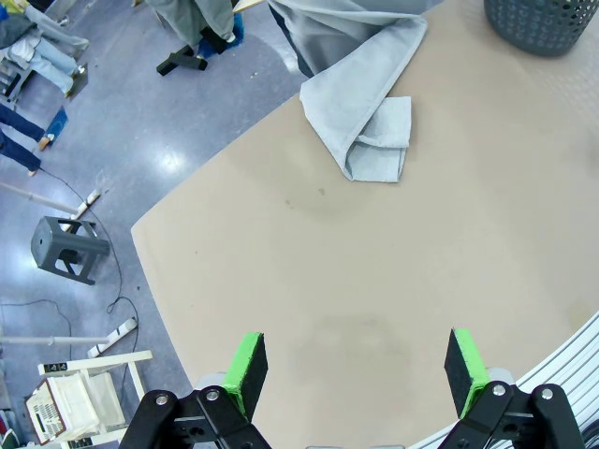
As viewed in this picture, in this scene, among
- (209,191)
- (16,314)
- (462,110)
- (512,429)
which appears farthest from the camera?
(16,314)

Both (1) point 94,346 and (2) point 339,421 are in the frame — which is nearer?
(2) point 339,421

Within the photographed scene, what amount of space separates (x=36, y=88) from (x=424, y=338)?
4.545m

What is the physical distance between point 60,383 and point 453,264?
1.569m

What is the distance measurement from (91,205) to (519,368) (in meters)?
2.399

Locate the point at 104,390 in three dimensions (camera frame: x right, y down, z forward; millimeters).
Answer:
(-1051, 865, 1468)

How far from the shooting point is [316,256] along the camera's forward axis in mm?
507

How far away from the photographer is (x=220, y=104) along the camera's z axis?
1762 mm

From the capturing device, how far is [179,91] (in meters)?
1.903

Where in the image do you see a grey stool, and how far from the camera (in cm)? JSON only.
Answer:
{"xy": [68, 247], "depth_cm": 159.4}

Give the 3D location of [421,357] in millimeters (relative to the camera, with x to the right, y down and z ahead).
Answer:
(169, 178, 427)

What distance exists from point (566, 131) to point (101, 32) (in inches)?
145.18

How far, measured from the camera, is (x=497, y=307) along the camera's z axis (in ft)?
1.324

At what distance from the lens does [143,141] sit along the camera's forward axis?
1.921 m

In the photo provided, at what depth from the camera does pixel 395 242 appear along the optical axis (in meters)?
0.471

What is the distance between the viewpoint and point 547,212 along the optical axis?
15.68 inches

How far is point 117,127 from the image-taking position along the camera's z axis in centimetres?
205.8

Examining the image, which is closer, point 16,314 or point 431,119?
point 431,119
